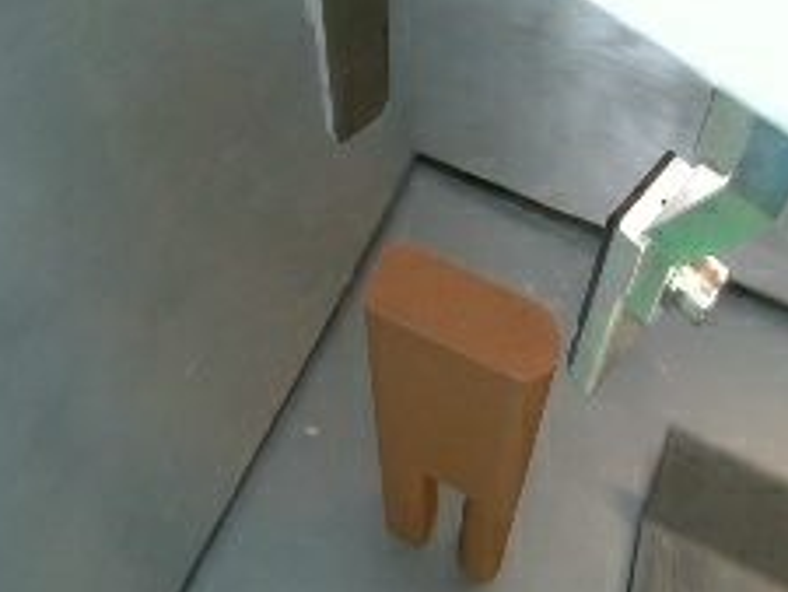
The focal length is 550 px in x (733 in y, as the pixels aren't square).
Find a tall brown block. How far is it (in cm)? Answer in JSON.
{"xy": [464, 366], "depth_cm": 17.2}
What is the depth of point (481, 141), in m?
0.41
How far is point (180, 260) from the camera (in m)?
0.29
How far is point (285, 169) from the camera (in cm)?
33.9
